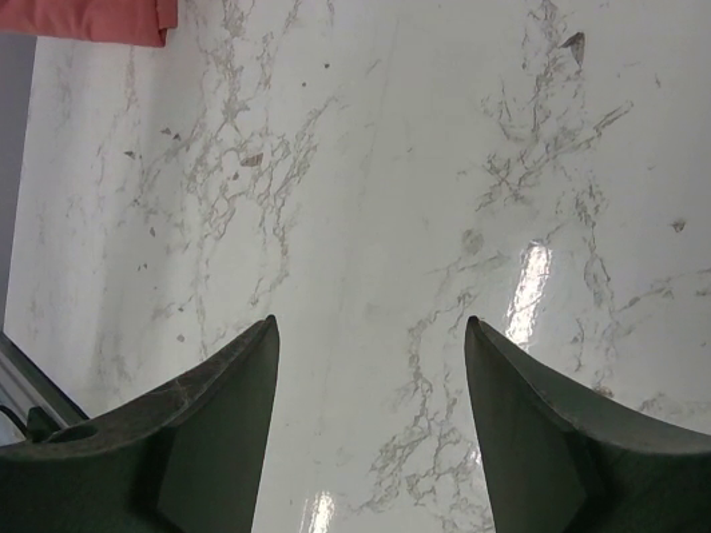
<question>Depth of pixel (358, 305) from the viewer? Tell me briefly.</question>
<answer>The depth of pixel (358, 305) is 33 cm.</answer>
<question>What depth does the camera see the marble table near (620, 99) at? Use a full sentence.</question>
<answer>Seen from the camera, the marble table near (620, 99) lies at a depth of 23 cm.</answer>
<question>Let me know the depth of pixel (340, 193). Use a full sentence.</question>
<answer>From the viewpoint of this photo, pixel (340, 193) is 34 cm away.</answer>
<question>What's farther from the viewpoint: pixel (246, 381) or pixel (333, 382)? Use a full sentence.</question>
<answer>In terms of distance to the camera, between pixel (246, 381) and pixel (333, 382) the larger belongs to pixel (333, 382).</answer>
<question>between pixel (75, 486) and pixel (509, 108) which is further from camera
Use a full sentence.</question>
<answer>Between pixel (75, 486) and pixel (509, 108), the one lying at greater depth is pixel (509, 108).</answer>
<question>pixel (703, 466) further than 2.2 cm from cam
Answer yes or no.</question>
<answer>yes</answer>
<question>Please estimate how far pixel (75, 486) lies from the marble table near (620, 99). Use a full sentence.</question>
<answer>In the real scene, pixel (75, 486) and the marble table near (620, 99) are separated by 25 cm, point to point.</answer>
